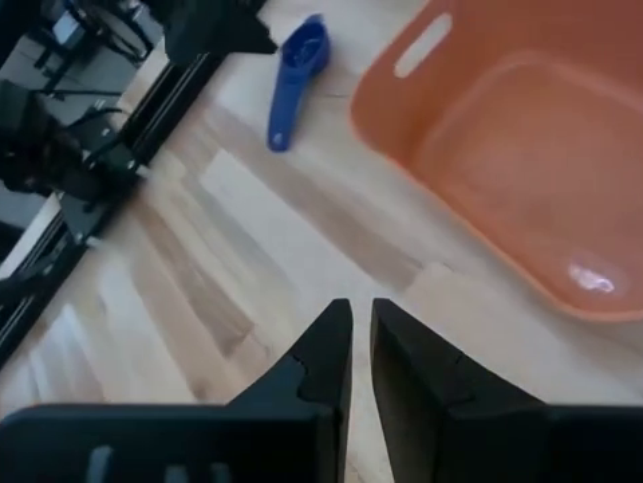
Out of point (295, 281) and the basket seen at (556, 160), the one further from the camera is point (295, 281).
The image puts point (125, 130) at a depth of 55.9 cm.
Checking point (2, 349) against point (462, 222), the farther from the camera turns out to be point (2, 349).
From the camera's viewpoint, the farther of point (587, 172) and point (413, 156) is point (413, 156).
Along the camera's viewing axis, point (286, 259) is 36.5 cm out.
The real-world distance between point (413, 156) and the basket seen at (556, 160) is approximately 9.7 cm.
